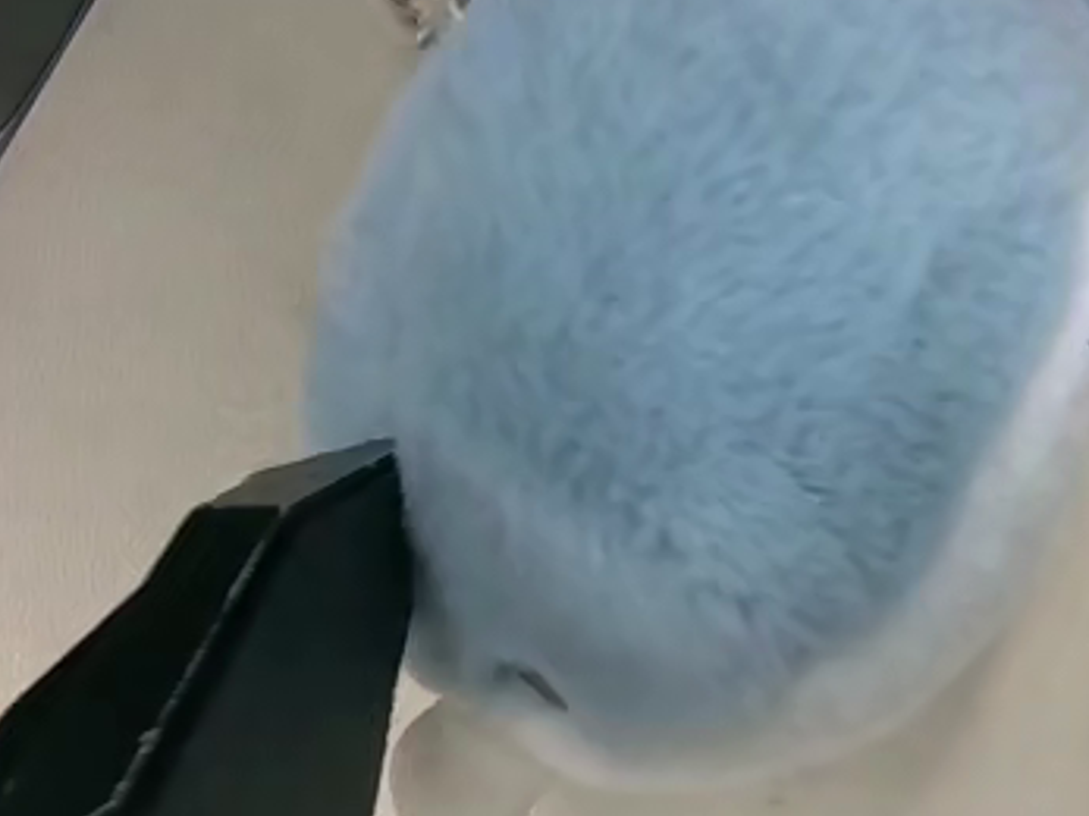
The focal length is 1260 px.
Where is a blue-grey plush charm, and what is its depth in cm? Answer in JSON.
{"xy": [735, 306], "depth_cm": 8.5}
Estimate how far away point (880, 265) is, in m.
0.085
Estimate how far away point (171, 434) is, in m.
0.141
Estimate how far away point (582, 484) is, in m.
0.087
